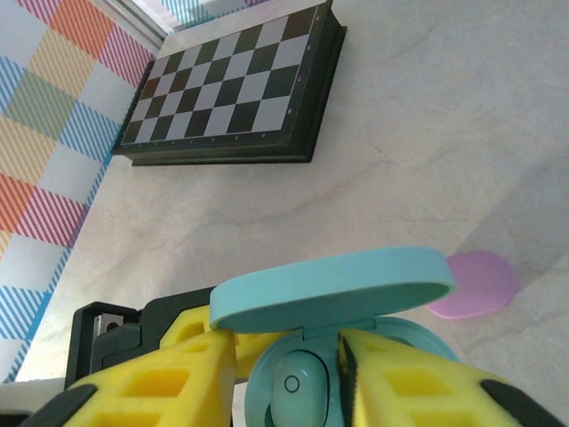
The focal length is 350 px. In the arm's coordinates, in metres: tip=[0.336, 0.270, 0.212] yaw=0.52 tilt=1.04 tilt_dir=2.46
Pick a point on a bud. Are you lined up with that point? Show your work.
Bud: at (298, 387)
Going straight down, the gripper lands at: (294, 348)
Offset right in the image ≈ 0.002 m
Offset up in the image ≈ -0.010 m
Image right, in the arm's axes = (cos(yaw), sin(yaw)) = (cos(0.52), sin(0.52)) = (0.868, 0.497)
Image up, in the arm's axes = (-sin(yaw), cos(yaw)) = (-0.497, 0.868)
Move = offset right * image right + offset up * image up = 0.002 * (0.868, 0.497) + (-0.010) * (-0.497, 0.868) = (0.007, -0.008) m
Target = tip + move = (0.336, 0.270) + (0.007, -0.008) = (0.343, 0.262) m
Length of the move = sqrt(0.007^2 + (-0.008)^2) = 0.011 m
Lined up (within 0.02 m)? 0.011 < 0.02, so yes
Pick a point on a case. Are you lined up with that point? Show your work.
Case: at (404, 332)
Going straight down, the gripper lands at: (294, 348)
Offset right in the image ≈ 0.028 m
Offset up in the image ≈ 0.002 m
Image right, in the arm's axes = (cos(yaw), sin(yaw)) = (cos(0.52), sin(0.52)) = (0.868, 0.497)
Image up, in the arm's axes = (-sin(yaw), cos(yaw)) = (-0.497, 0.868)
Move = offset right * image right + offset up * image up = 0.028 * (0.868, 0.497) + 0.002 * (-0.497, 0.868) = (0.023, 0.016) m
Target = tip + move = (0.336, 0.270) + (0.023, 0.016) = (0.359, 0.286) m
Length of the move = sqrt(0.023^2 + 0.016^2) = 0.028 m
Lined up (within 0.02 m)? 0.028 >= 0.02, so no
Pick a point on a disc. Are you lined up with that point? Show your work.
Disc: at (476, 283)
Going straight down, the gripper lands at: (294, 348)
Offset right in the image ≈ 0.040 m
Offset up in the image ≈ 0.051 m
Image right, in the arm's axes = (cos(yaw), sin(yaw)) = (cos(0.52), sin(0.52)) = (0.868, 0.497)
Image up, in the arm's axes = (-sin(yaw), cos(yaw)) = (-0.497, 0.868)
Move = offset right * image right + offset up * image up = 0.040 * (0.868, 0.497) + 0.051 * (-0.497, 0.868) = (0.009, 0.064) m
Target = tip + move = (0.336, 0.270) + (0.009, 0.064) = (0.345, 0.334) m
Length of the move = sqrt(0.009^2 + 0.064^2) = 0.065 m
Lined up (within 0.02 m)? 0.065 >= 0.02, so no
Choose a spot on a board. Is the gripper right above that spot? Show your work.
Board: at (236, 89)
Going straight down, the gripper lands at: (294, 348)
Offset right in the image ≈ -0.158 m
Offset up in the image ≈ 0.318 m
Image right, in the arm's axes = (cos(yaw), sin(yaw)) = (cos(0.52), sin(0.52)) = (0.868, 0.497)
Image up, in the arm's axes = (-sin(yaw), cos(yaw)) = (-0.497, 0.868)
Move = offset right * image right + offset up * image up = -0.158 * (0.868, 0.497) + 0.318 * (-0.497, 0.868) = (-0.295, 0.197) m
Target = tip + move = (0.336, 0.270) + (-0.295, 0.197) = (0.041, 0.467) m
Length of the move = sqrt((-0.295)^2 + 0.197^2) = 0.355 m
Lined up (within 0.02 m)? 0.355 >= 0.02, so no
